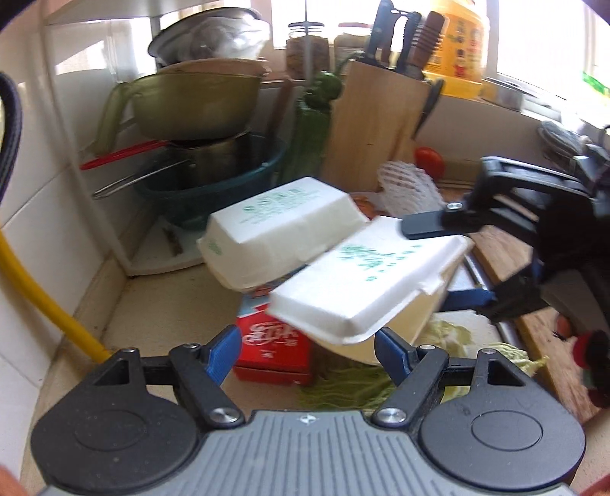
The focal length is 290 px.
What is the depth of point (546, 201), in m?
0.114
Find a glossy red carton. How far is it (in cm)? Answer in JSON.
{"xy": [273, 349], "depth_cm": 20.5}
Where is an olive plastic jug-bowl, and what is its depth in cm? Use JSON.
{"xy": [191, 103], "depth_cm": 25.6}
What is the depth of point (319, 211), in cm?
25.8
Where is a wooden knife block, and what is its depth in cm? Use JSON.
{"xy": [374, 130], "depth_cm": 34.9}
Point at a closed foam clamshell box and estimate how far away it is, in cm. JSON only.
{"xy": [278, 237], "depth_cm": 23.9}
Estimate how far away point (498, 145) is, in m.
0.442
